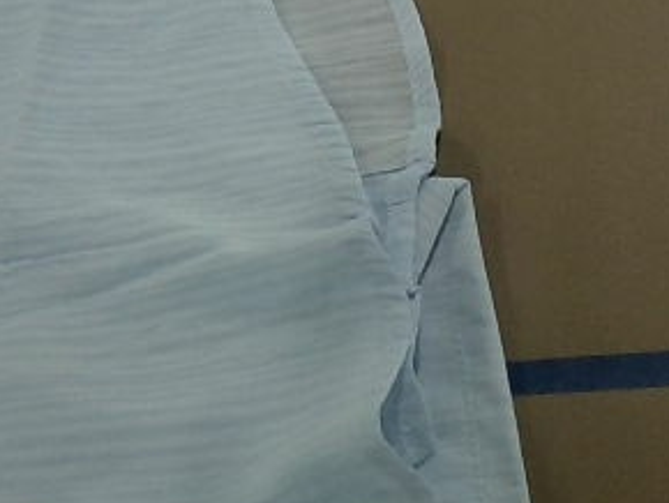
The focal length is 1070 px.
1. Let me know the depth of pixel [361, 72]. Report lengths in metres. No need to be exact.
Roughly 0.35 metres from the viewpoint.
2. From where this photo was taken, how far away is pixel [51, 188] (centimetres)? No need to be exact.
The depth is 37 centimetres.
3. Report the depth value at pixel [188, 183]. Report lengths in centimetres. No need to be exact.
36 centimetres.
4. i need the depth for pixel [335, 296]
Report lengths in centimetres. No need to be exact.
The camera is 31 centimetres from pixel [335, 296].
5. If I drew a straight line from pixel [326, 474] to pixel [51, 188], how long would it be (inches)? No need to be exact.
The distance is about 6 inches.
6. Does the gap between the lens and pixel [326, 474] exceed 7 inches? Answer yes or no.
Yes
